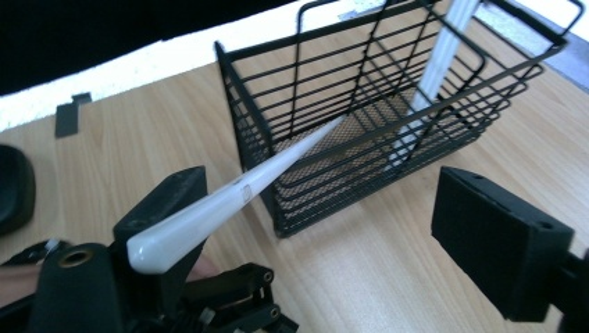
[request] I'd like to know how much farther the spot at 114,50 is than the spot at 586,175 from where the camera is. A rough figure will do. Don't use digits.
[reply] seventy-two centimetres
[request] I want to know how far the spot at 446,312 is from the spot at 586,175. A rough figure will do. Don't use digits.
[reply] twenty centimetres
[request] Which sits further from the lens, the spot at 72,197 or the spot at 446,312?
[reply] the spot at 72,197
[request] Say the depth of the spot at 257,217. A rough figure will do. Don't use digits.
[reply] twenty-six centimetres
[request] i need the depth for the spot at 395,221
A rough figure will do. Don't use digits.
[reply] twenty-six centimetres
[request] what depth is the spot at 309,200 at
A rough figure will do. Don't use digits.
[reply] twenty-six centimetres
